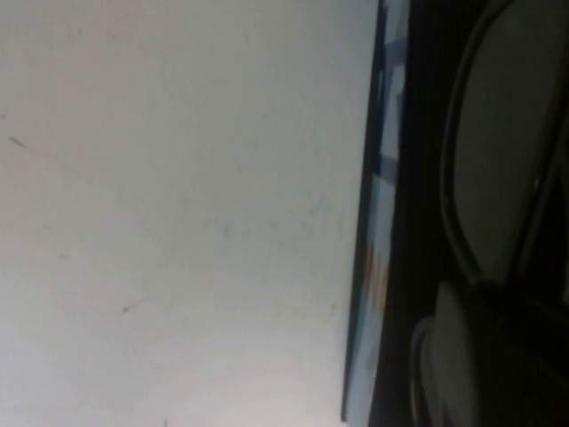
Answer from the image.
<question>is the surface at (177, 382) closer than 40 cm to the camera</question>
<answer>Yes</answer>
<question>What distance is the surface at (318, 110) from the camera at? Use cm.</question>
<answer>17.9</answer>
<question>How far does the surface at (244, 345) lie from the point of view of this shot? Use cm.</question>
<answer>19.4</answer>
<question>Camera distance of the surface at (190, 62)? Use cm.</question>
<answer>17.5</answer>
